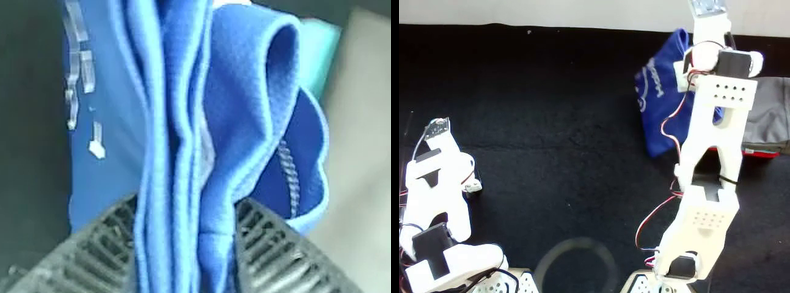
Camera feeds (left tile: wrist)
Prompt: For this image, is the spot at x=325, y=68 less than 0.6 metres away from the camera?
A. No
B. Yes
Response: B

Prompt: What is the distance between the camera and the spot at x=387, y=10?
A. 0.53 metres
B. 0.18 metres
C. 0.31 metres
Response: C

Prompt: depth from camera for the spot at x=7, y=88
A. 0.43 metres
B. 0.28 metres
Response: B

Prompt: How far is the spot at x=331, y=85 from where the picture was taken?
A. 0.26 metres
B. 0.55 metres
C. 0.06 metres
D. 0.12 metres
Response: A

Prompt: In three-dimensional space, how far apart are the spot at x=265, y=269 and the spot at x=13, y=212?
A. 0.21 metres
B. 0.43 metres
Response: A

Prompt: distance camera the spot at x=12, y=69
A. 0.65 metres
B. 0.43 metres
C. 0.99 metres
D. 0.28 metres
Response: D

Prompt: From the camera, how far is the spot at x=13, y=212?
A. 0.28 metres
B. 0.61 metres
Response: A

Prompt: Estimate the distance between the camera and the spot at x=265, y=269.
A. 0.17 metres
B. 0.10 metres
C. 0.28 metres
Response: B

